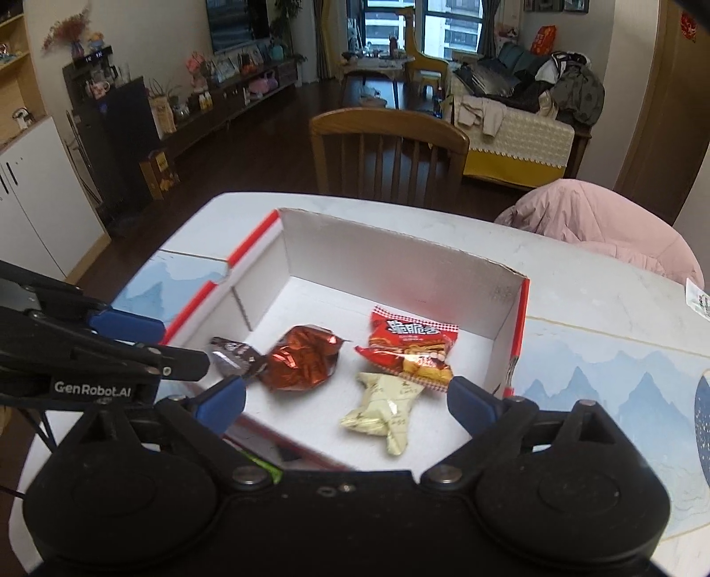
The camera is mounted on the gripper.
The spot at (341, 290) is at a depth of 41.2 cm.
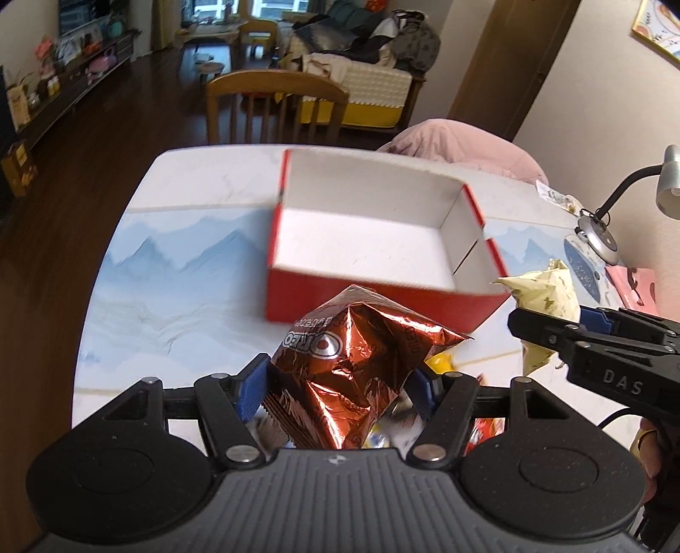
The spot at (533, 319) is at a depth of 16.6 cm.
